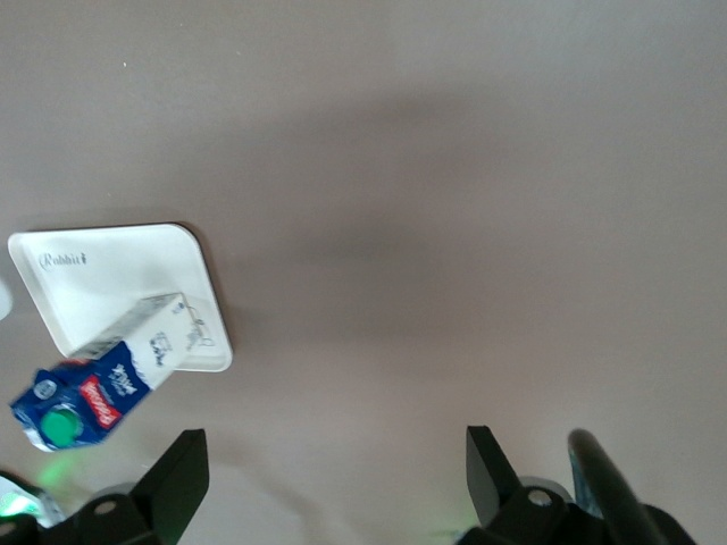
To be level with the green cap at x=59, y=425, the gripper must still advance 10 in.
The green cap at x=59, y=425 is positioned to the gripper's left.
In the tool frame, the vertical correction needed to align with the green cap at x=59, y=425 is 5 in down.
